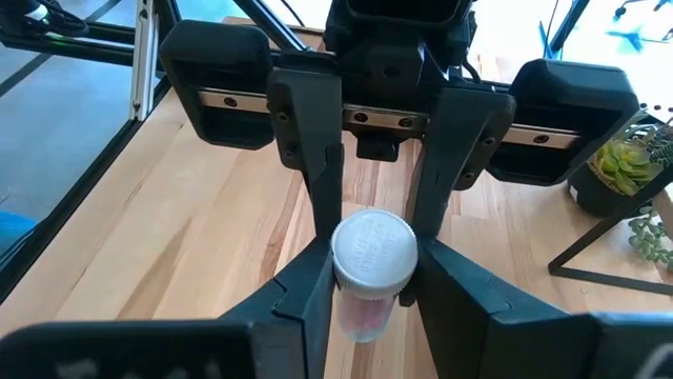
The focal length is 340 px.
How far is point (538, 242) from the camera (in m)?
0.376
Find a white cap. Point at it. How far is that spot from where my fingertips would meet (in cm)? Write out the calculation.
Where the fingertips would meet: at (376, 247), depth ≈ 10.9 cm
White cap: at (374, 248), depth ≈ 9.8 cm
Forward = object depth - fingertip depth = 9.8 - 10.9 = -1.1 cm
Right of the fingertips ≈ -0.2 cm
Down from the fingertips ≈ -0.1 cm
Straight-line distance = √(forward² + right² + down²) = √((-1.1)² + (-0.2)² + (-0.1)²) = 1.1 cm
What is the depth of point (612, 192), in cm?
36.1
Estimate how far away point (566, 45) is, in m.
2.188
